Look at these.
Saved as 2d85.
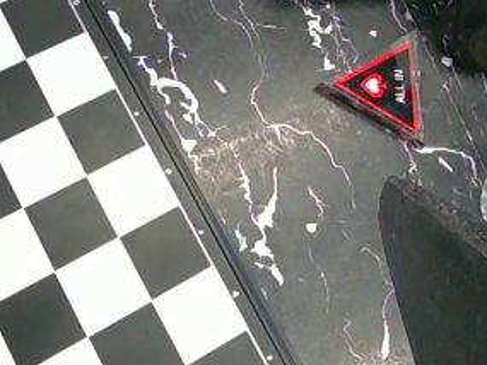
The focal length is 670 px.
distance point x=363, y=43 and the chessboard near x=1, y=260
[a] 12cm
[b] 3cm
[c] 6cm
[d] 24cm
[d] 24cm
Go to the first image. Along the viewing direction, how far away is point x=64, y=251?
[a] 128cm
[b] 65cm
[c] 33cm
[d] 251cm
[c] 33cm
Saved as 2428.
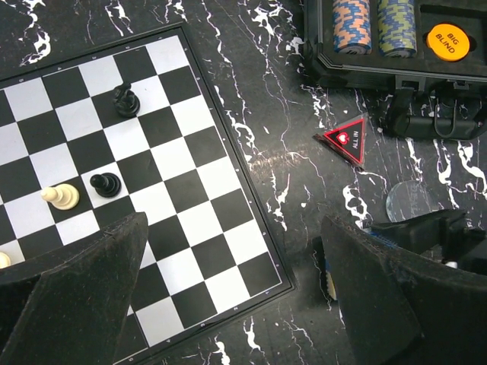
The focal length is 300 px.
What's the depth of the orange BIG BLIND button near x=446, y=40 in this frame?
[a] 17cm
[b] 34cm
[b] 34cm
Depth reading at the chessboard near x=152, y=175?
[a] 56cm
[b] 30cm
[b] 30cm
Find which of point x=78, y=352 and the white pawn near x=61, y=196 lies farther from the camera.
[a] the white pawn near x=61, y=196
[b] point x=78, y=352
[a] the white pawn near x=61, y=196
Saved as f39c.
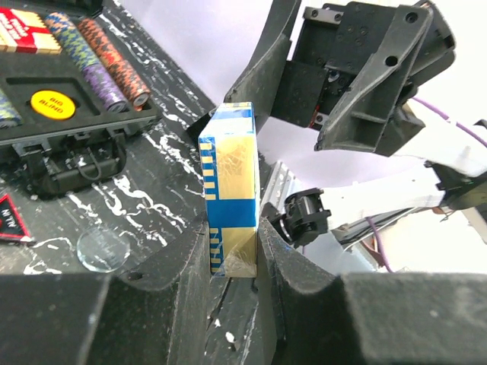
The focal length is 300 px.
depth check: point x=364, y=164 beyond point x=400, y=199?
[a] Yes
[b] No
[a] Yes
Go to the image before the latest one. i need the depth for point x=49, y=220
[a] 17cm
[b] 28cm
[b] 28cm
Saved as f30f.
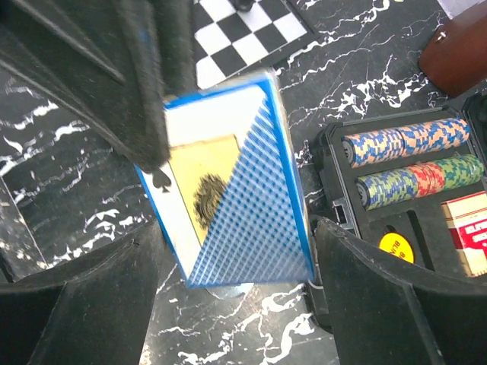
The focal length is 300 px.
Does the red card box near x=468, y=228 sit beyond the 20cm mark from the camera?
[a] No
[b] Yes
[b] Yes
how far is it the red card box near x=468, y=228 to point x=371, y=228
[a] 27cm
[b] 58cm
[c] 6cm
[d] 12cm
[d] 12cm
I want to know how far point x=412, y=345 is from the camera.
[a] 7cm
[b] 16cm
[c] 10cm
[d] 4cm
[a] 7cm
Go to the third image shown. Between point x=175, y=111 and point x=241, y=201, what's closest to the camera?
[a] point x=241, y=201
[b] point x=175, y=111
[a] point x=241, y=201
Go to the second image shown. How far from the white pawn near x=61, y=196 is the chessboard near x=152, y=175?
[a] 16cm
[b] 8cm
[b] 8cm
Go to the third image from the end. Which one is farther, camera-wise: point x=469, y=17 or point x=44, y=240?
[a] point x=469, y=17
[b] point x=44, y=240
[a] point x=469, y=17
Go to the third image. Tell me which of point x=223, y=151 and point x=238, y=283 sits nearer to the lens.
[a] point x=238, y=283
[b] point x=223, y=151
[b] point x=223, y=151
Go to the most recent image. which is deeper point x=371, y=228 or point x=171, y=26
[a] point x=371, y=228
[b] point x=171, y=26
[a] point x=371, y=228
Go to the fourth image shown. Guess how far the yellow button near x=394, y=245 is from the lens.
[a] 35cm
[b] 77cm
[a] 35cm
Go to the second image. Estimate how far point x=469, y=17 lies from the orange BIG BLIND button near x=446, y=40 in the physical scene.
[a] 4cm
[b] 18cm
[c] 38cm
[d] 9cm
[a] 4cm
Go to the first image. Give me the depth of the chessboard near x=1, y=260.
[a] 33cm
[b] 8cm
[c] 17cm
[a] 33cm
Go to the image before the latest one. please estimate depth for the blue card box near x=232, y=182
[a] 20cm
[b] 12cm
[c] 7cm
[b] 12cm
